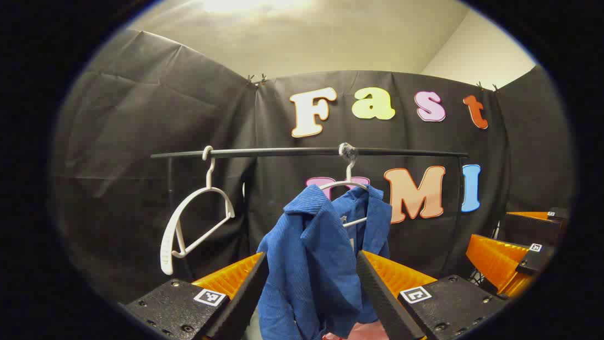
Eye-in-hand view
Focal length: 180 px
Which is the more distant of the thin black metal rail at (311, 151) and pixel (393, 157)?
[A] pixel (393, 157) [B] the thin black metal rail at (311, 151)
A
In this image, which is closer: pixel (413, 212) or pixel (318, 113)?
[A] pixel (318, 113) [B] pixel (413, 212)
B
Looking at this photo, what's the depth of pixel (375, 240)?
[A] 55.1 centimeters [B] 33.3 centimeters [C] 150.5 centimeters [D] 91.1 centimeters
B
